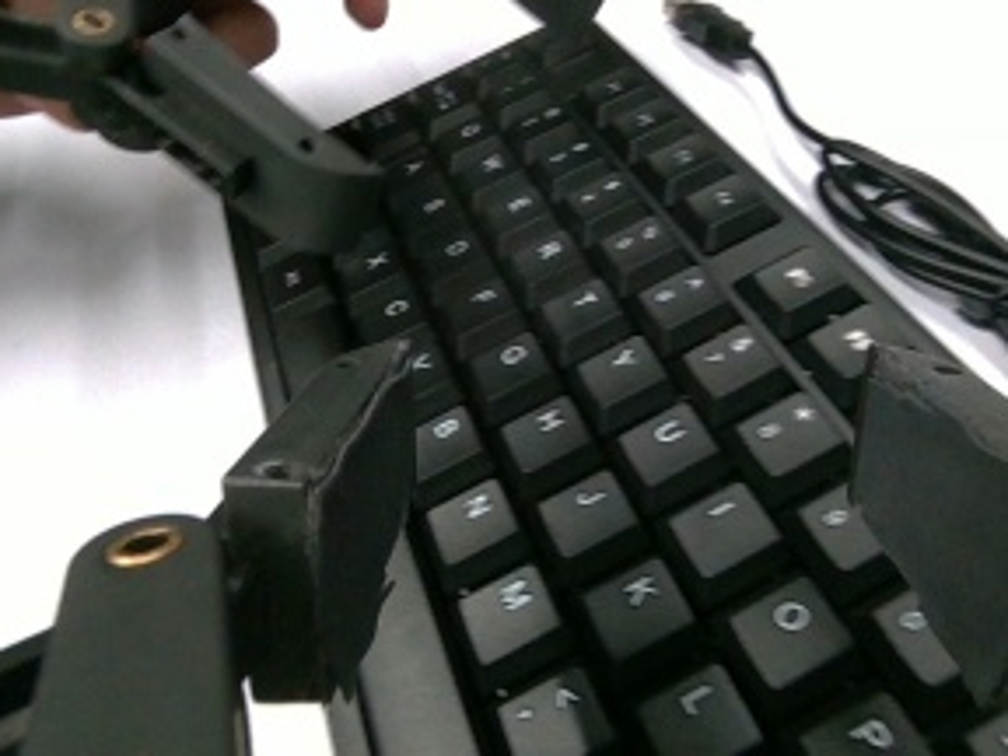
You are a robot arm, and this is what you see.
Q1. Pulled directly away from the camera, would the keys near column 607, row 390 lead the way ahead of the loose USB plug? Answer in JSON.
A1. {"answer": "no"}

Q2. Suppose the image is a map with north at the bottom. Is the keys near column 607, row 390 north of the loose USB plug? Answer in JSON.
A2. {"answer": "yes"}

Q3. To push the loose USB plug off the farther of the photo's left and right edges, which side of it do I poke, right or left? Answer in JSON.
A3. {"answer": "right"}

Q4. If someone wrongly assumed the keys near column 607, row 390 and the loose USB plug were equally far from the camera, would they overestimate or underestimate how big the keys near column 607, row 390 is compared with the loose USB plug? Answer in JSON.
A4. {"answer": "overestimate"}

